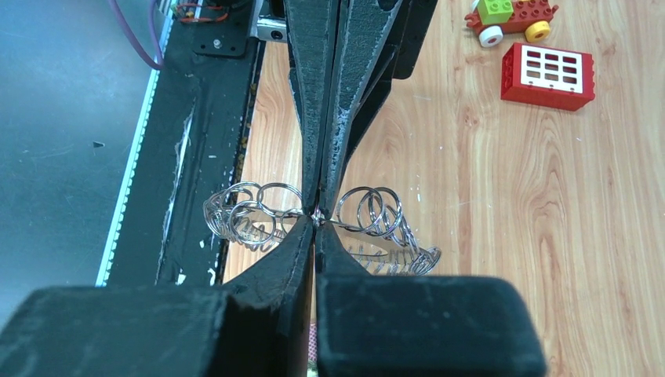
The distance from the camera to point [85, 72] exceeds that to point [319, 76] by 31.9 cm.
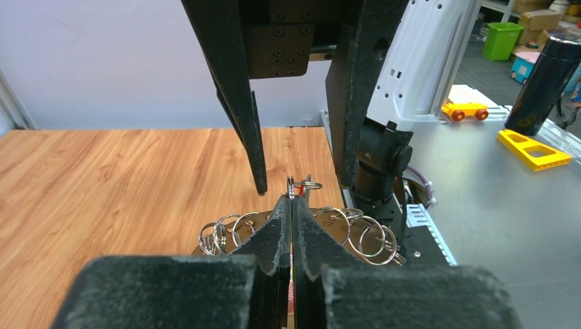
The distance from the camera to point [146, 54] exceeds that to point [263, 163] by 48.4 cm.
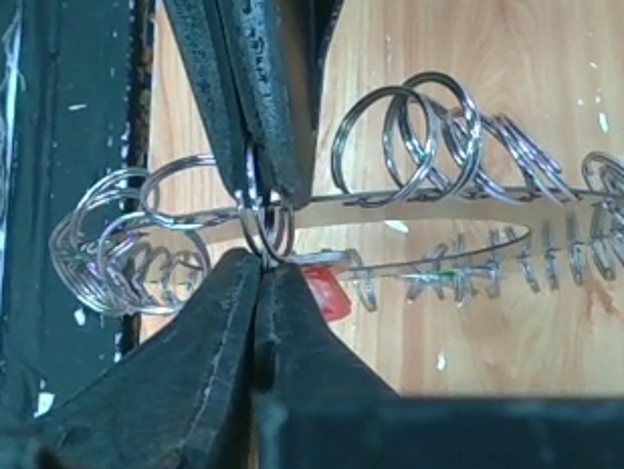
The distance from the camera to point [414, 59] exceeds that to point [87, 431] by 32.2 cm.
